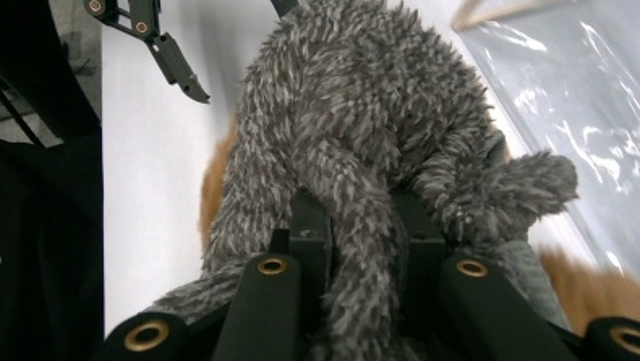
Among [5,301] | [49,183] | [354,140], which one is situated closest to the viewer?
[354,140]

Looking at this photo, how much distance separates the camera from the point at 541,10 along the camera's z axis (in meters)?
0.30

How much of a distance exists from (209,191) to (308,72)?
15.6 cm

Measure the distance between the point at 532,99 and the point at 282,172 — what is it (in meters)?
0.24

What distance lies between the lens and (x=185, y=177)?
0.25m

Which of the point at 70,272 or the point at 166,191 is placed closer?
the point at 166,191

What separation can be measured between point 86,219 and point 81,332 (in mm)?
106

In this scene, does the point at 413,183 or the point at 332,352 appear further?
the point at 413,183

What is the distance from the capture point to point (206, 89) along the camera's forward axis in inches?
11.14

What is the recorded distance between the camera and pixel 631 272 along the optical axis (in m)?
0.20

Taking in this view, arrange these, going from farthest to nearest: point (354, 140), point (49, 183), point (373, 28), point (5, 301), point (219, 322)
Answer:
point (49, 183), point (5, 301), point (373, 28), point (354, 140), point (219, 322)

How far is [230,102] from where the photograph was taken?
0.906ft

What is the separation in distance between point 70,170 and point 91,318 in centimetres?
14.8

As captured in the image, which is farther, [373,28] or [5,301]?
[5,301]

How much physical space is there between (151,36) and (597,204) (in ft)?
0.93

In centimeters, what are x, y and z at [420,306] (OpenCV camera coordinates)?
(2.2, 2.7, 7.6)

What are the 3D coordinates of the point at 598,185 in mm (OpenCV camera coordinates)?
(182, 3, 230)

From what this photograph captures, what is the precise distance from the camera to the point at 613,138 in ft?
0.80

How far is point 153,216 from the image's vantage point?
23.6cm

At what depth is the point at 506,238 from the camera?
9.2 cm

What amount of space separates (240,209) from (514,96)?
24.3cm

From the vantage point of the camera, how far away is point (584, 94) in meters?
0.26

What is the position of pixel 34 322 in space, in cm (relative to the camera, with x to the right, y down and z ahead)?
(-20.7, 10.3, 24.9)
